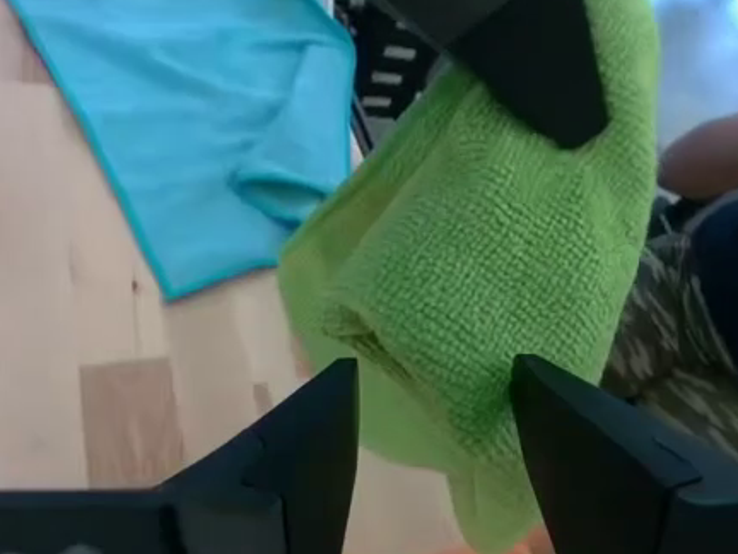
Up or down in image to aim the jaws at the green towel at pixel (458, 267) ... Up.
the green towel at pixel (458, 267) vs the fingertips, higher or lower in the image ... Higher.
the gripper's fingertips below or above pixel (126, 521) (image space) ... Above.
